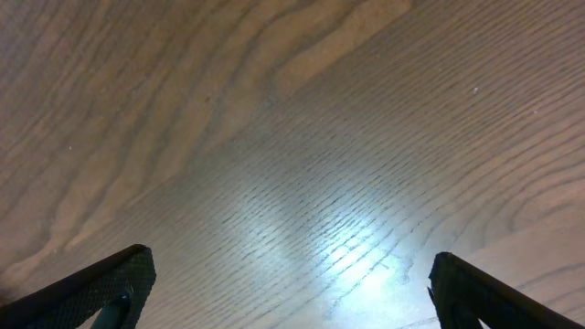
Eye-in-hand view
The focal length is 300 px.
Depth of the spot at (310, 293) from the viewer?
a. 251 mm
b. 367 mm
a.

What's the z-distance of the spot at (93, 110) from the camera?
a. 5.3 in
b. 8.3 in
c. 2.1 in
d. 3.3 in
b.

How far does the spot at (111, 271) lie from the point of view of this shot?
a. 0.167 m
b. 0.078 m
b.

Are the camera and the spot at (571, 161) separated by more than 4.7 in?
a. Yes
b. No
a.

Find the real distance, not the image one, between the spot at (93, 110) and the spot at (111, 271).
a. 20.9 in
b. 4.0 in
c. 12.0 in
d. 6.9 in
d.

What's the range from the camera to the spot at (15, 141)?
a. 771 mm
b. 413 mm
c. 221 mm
c.

